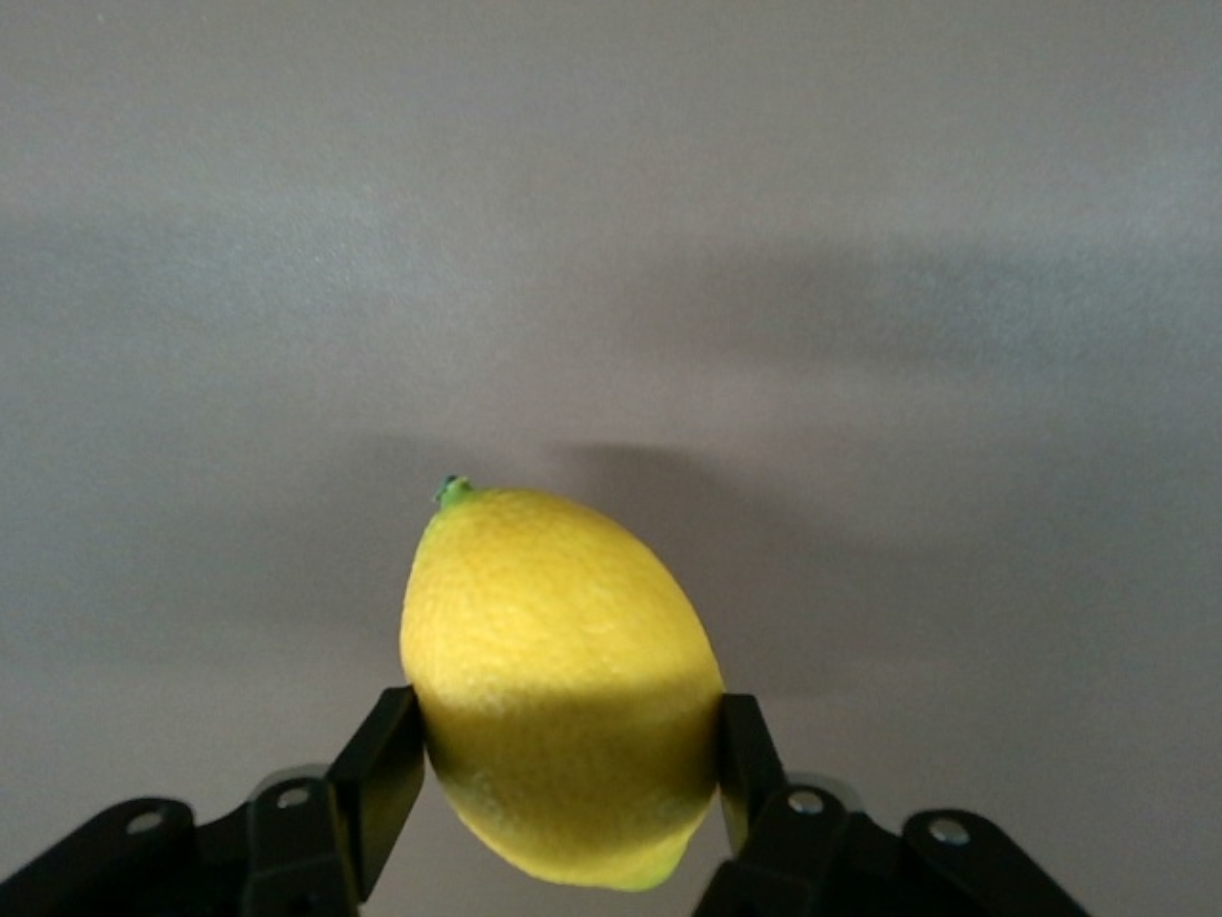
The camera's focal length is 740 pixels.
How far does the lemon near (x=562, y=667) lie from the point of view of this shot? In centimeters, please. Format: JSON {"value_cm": 12.6}
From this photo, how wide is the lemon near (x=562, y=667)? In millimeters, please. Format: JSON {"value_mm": 60}
